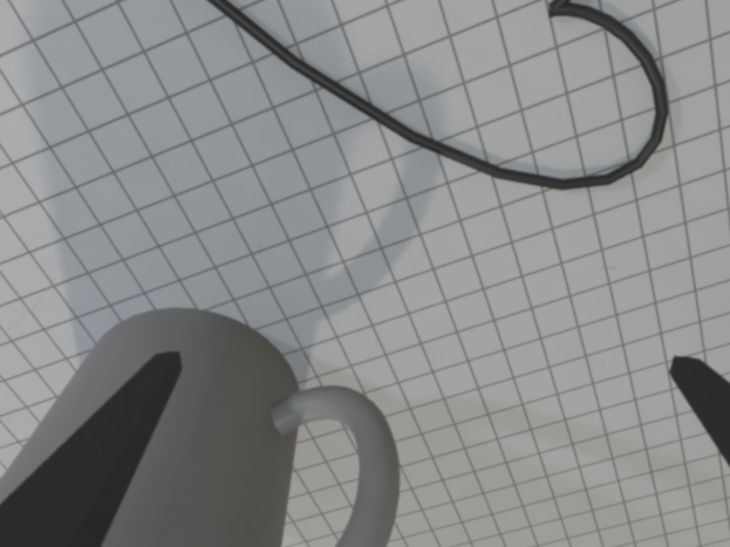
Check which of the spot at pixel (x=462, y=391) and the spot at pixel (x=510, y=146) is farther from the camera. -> The spot at pixel (x=462, y=391)
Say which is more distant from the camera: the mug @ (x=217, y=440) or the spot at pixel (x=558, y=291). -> The spot at pixel (x=558, y=291)
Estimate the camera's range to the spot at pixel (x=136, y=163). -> 170 mm
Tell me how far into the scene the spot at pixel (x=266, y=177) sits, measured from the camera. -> 172 mm
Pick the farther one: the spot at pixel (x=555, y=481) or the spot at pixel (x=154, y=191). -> The spot at pixel (x=555, y=481)
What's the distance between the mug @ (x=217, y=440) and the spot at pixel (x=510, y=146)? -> 112 mm
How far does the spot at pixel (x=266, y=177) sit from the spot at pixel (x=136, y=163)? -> 37 mm
